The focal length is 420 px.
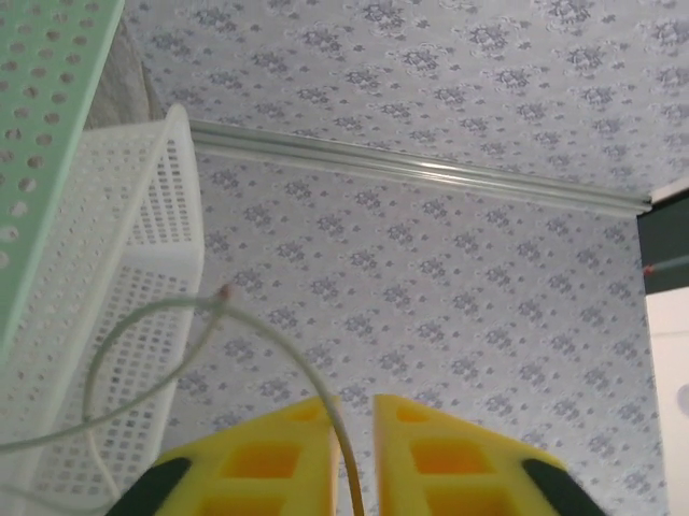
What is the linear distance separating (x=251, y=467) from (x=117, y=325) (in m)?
0.469

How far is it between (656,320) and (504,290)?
40.9cm

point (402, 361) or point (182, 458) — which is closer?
point (182, 458)

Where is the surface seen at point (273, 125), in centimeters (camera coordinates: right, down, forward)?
(-12.9, -22.8, 72.0)

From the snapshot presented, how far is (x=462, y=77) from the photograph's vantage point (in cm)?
57.1

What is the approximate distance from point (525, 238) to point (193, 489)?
0.853m

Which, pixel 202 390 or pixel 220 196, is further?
pixel 220 196

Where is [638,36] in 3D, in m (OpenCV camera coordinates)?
(0.333, -0.257, 0.481)

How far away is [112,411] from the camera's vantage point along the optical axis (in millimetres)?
429

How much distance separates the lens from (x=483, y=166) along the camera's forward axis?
0.802 metres

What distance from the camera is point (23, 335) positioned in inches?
9.62

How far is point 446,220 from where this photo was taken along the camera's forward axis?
0.802 metres

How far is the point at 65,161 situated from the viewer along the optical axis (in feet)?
0.783

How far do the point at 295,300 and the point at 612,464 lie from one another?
0.632 meters

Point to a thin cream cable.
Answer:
(220, 300)

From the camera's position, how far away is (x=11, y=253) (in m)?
0.216

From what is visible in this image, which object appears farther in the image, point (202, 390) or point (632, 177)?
point (632, 177)

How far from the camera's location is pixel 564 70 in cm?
54.3
